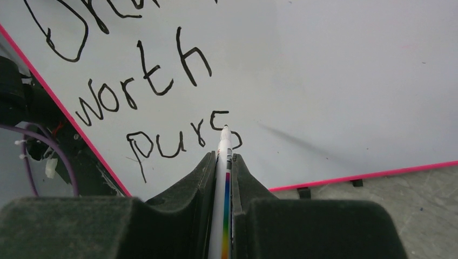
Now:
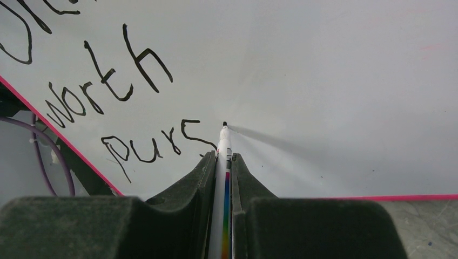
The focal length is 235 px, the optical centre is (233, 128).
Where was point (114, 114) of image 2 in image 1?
[147, 108]
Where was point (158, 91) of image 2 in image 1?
[196, 85]
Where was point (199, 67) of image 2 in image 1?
[237, 63]
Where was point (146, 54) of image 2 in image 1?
[192, 52]
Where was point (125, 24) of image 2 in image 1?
[179, 27]
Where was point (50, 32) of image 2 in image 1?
[107, 33]
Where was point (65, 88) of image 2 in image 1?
[105, 85]
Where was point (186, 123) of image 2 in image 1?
[216, 114]
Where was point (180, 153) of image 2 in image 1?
[204, 145]
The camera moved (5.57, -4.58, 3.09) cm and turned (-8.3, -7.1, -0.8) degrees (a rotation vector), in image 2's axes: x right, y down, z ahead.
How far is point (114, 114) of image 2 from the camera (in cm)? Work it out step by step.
Match in image 1: (147, 108)
Lens distortion: small
Corrected for the turn = (147, 108) rotated by (8.3, 7.1, 0.8) degrees = (178, 73)
Disparity in x = 178 - 114 = 64 px
Pixels from centre = 178 - 233 = -55 px
Depth = (focal length · move right - pixels from centre · move ahead) / disparity = (235 · 5.57 - (-55) · 3.09) / 64 = (1308.95 - (-169.95)) / 64 = 1478.9 / 64 = 23.1 cm
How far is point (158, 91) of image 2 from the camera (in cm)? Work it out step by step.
Match in image 1: (196, 85)
Lens distortion: small
Corrected for the turn = (196, 85) rotated by (8.3, 7.1, 0.8) degrees = (225, 49)
Disparity in x = 225 - 158 = 67 px
Pixels from centre = 225 - 233 = -8 px
Depth = (focal length · move right - pixels from centre · move ahead) / disparity = (235 · 5.57 - (-8) · 3.09) / 67 = (1308.95 - (-24.72)) / 67 = 1333.67 / 67 = 19.9 cm
